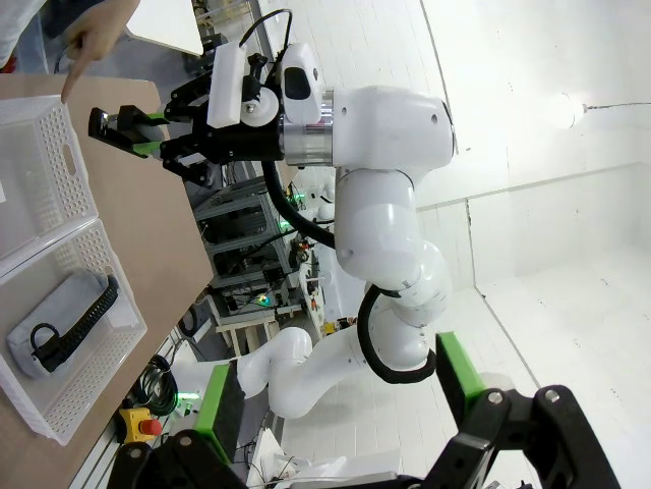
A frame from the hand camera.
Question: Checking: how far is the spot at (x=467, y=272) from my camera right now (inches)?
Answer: The camera is 158.7 inches from the spot at (x=467, y=272).

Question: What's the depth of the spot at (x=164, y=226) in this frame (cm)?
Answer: 84.5 centimeters or so.

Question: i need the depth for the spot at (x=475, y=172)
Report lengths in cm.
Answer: The spot at (x=475, y=172) sits about 358.2 centimeters away.

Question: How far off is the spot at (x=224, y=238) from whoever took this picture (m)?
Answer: Close to 2.865 meters.

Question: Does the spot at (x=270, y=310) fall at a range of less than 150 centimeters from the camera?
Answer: No

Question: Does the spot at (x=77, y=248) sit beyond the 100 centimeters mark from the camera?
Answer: No

